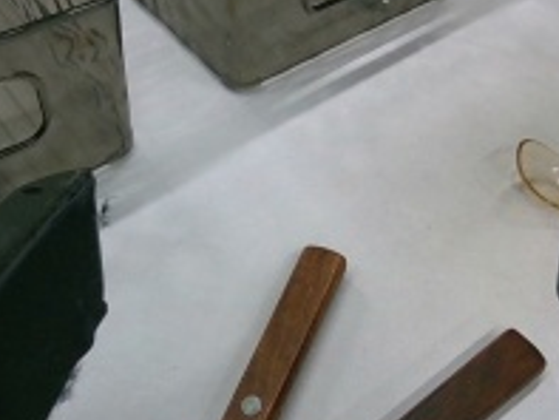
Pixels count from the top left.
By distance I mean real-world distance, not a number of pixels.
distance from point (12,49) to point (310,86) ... 0.14 m.
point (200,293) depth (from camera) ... 0.21 m.
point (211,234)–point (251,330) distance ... 0.04 m.
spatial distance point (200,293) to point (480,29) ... 0.21 m.
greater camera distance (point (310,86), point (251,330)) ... Point (310,86).
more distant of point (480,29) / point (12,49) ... Point (480,29).
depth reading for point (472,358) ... 0.20 m.
